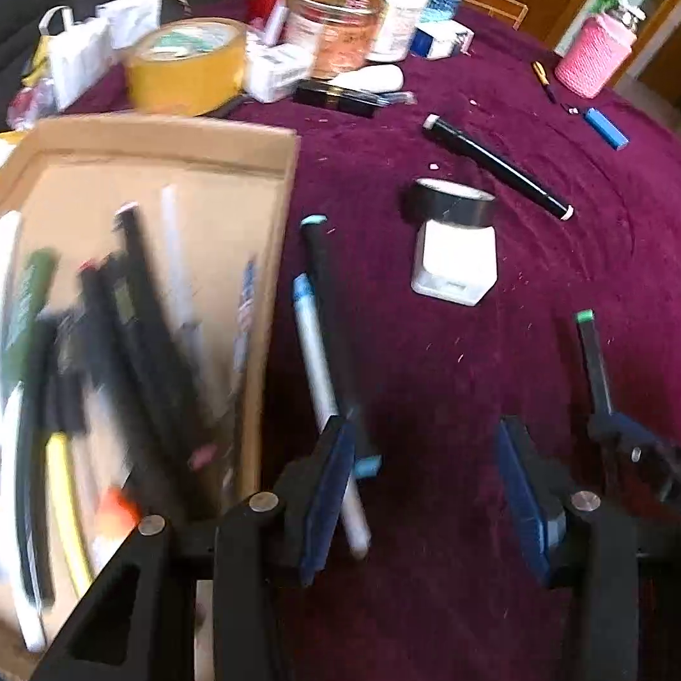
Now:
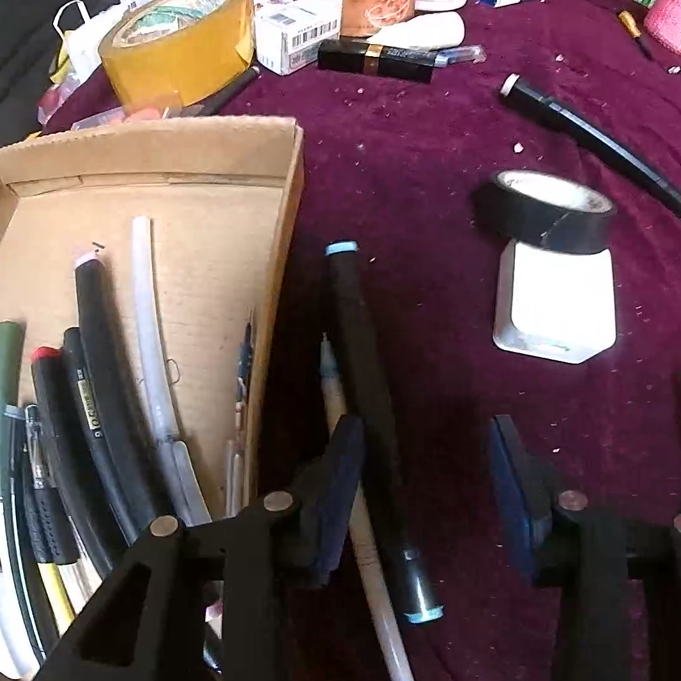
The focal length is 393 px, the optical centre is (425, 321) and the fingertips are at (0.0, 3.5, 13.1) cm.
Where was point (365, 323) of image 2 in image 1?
[328, 266]
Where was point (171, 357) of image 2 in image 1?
[189, 283]
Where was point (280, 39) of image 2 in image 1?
[268, 75]
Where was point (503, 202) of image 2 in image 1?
[421, 196]
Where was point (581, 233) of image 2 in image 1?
[472, 213]
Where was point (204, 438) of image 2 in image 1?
[213, 335]
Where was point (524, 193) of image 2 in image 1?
[435, 189]
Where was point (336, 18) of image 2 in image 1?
[310, 63]
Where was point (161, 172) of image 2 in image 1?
[184, 157]
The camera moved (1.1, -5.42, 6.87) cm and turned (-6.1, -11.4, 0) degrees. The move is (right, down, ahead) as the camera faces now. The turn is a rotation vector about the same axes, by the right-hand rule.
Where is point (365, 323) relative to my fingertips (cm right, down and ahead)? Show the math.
In image 1: (328, 266)
Lens distortion: small
Corrected for the turn = (328, 266) rotated by (6.1, 11.4, 0) degrees = (407, 225)
Shift in y = 225 - 323 = -98 px
Pixels from centre = 225 - 321 = -96 px
Depth = (focal length * move down - pixels from centre * move ahead) / shift = (393 * (-5.42) - (-96) * 6.87) / (-98) = (-2130.06 - (-659.52)) / (-98) = -1470.54 / (-98) = 15.0 cm
Right of the camera = (x - centre x) * depth / focal length = (365 - 425) * 15.0 / 393 = -2.3 cm
Down from the camera = (y - centre y) * depth / focal length = (323 - 321) * 15.0 / 393 = 0.1 cm
From the fingertips = (right, down, depth) - fingertips = (-2.3, 0.1, 15.0) - (0.0, 3.5, 13.1) = (-2.3, -3.4, 1.9) cm
Between the fingers? no
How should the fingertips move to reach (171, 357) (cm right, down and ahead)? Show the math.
In image 1: (189, 283)
Lens distortion: too large to triangulate
Depth: about 12.4 cm
Right of the camera: about -9.5 cm
Down from the camera: about 1.3 cm
From the fingertips = (right, down, depth) - fingertips = (-9.5, 1.3, 12.4) - (0.0, 3.5, 13.1) = (-9.5, -2.2, -0.7) cm
Between the fingers? no
